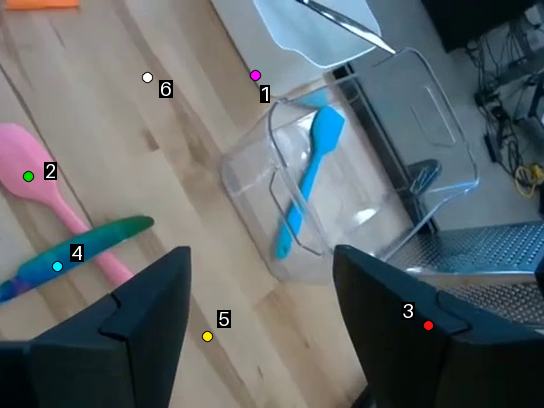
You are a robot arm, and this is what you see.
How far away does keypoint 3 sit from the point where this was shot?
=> About 6.9 cm
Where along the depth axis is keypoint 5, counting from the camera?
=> About 31.9 cm
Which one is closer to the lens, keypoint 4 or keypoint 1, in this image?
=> Keypoint 4
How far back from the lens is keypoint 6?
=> About 34.1 cm
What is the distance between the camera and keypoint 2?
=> About 26.1 cm
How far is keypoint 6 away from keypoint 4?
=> About 19.1 cm
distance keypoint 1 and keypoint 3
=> About 38.0 cm
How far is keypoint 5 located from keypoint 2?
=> About 19.5 cm
